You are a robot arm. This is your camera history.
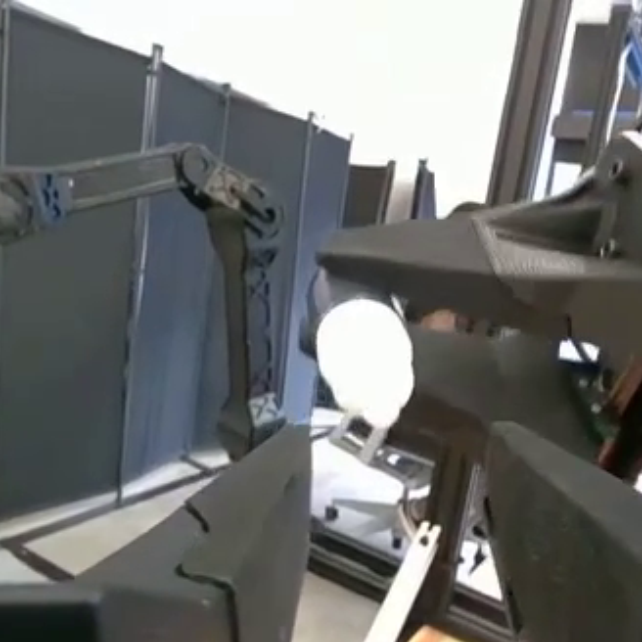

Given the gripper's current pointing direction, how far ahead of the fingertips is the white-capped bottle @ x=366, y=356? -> approximately 0.6 inches
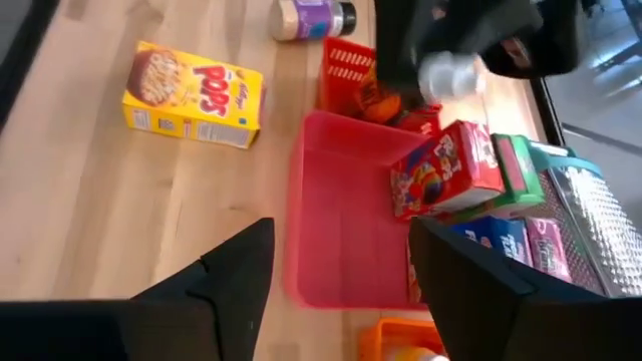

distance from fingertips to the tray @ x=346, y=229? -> approximately 10.2 inches
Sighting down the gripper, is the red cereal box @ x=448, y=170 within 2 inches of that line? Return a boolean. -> false
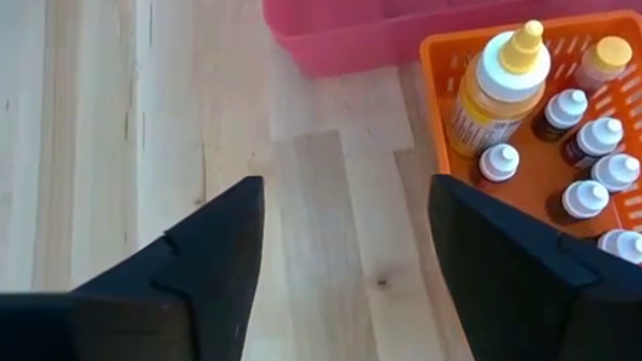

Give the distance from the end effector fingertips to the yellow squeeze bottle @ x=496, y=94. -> approximately 4.5 inches
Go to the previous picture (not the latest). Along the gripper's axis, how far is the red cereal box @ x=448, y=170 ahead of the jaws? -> approximately 8.1 inches
